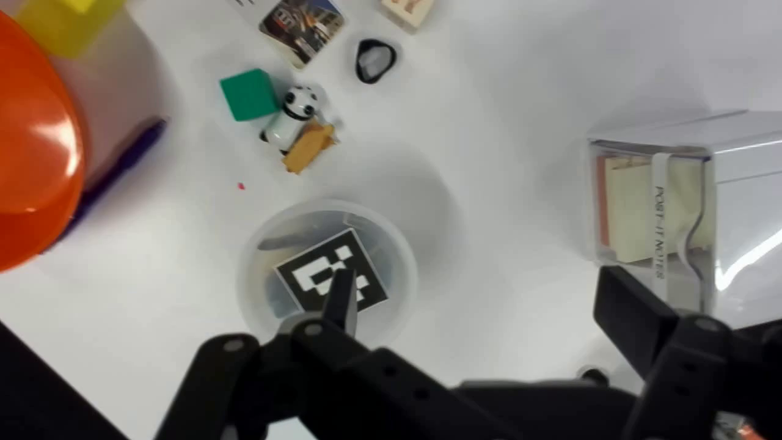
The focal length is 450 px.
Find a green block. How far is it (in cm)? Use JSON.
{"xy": [250, 96], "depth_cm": 31.5}
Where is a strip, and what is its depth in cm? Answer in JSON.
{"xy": [660, 228], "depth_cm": 28.1}
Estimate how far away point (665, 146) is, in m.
0.26
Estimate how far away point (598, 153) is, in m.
0.36
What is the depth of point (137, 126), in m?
0.34
